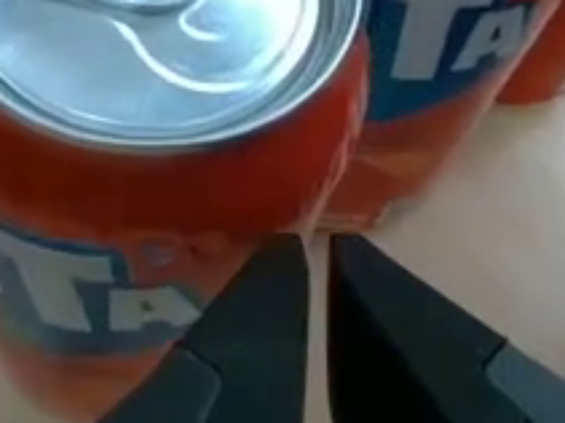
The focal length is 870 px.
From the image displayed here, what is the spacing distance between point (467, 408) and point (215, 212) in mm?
46

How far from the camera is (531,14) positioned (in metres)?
0.152

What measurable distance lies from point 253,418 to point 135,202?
0.139 feet

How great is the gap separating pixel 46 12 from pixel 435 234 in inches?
6.02

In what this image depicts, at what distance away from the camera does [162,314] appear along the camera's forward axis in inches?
4.91

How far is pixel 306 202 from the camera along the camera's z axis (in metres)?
0.113

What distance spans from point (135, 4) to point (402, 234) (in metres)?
0.142

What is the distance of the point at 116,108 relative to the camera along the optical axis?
9.6cm

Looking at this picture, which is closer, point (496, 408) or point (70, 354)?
point (496, 408)

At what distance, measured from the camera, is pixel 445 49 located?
0.498 ft

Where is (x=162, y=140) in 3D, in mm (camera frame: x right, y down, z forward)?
(-13, -8, 96)

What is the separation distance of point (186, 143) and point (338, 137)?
2.4 centimetres

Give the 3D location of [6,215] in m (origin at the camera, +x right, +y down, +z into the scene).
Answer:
(-0.033, 0.000, 0.104)

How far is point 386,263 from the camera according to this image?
0.318ft

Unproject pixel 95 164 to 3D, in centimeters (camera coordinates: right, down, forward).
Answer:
(-2.1, -0.5, 9.7)

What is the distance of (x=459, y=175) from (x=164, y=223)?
0.153 meters

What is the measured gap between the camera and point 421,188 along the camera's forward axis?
0.212 m

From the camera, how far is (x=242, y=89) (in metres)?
0.100

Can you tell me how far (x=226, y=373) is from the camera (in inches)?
2.79
